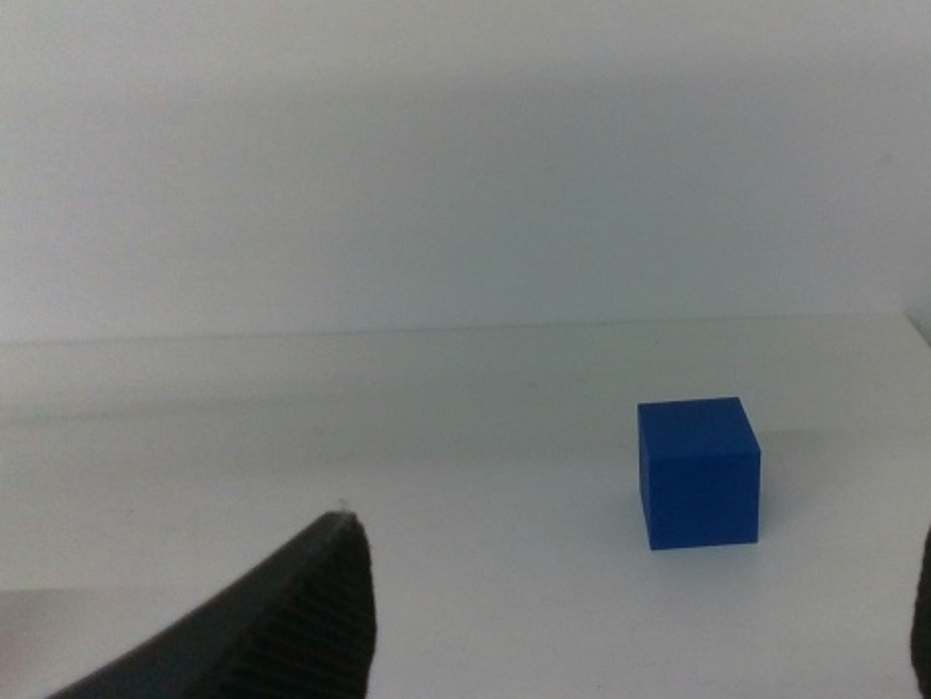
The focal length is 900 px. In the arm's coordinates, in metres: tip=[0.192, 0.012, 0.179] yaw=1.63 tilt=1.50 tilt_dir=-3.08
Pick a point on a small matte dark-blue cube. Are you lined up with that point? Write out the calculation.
Small matte dark-blue cube: at (697, 473)
Spot straight below the gripper: below the image
Offset right in the image ~ 0.034 m
Offset up in the image ~ 0.240 m
Image right, in the arm's axes = (cos(yaw), sin(yaw)) = (cos(1.63), sin(1.63)) = (-0.059, 0.998)
Image up, in the arm's axes = (-sin(yaw), cos(yaw)) = (-0.998, -0.059)
Move = offset right * image right + offset up * image up = 0.034 * (-0.059, 0.998) + 0.240 * (-0.998, -0.059) = (-0.242, 0.020) m
Target = tip + move = (0.192, 0.012) + (-0.242, 0.020) = (-0.050, 0.032) m
Distance to move = sqrt((-0.242)**2 + 0.020**2) = 0.243 m
Lined up (within 0.02 m)? 0.243 >= 0.02, so no
